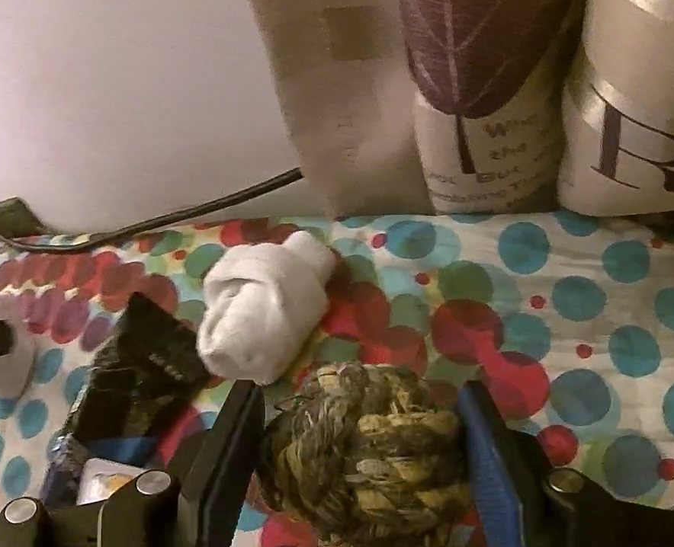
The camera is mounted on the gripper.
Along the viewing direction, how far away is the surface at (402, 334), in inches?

That's 7 inches.

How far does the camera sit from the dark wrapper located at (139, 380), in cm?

Roughly 18 centimetres.

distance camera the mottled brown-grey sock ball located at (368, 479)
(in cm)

Approximately 10 centimetres.

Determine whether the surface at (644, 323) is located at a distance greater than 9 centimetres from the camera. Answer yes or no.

Yes

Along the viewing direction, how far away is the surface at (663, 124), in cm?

Around 10 centimetres.

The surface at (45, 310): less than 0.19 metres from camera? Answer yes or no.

No

